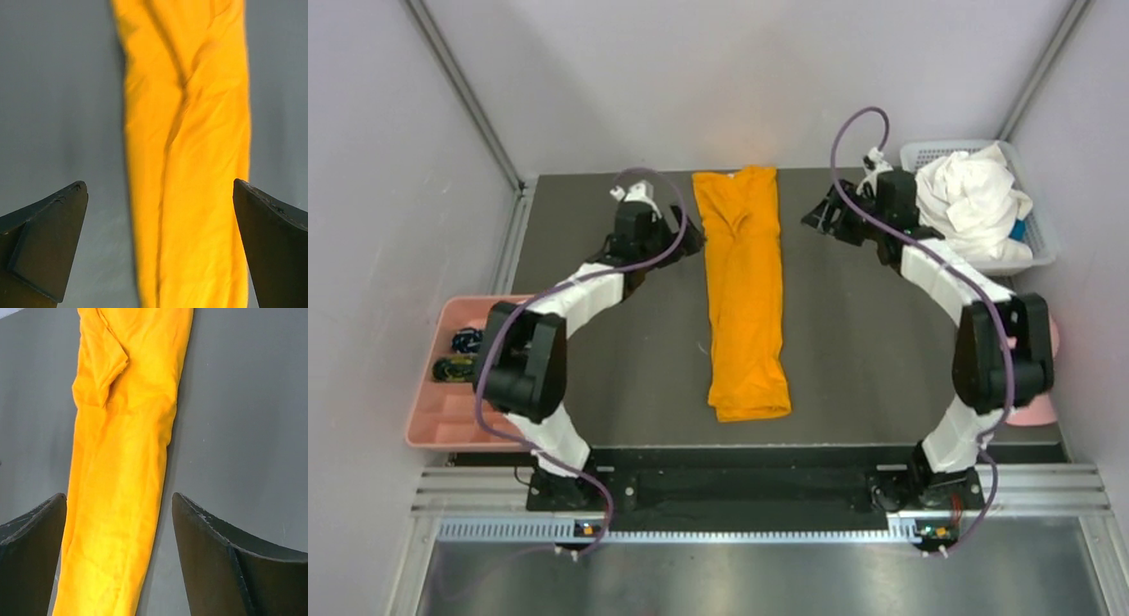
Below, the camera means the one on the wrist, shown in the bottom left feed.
Depth of the orange t-shirt at x=119, y=455 from the viewer, in mm? Just the number.

340

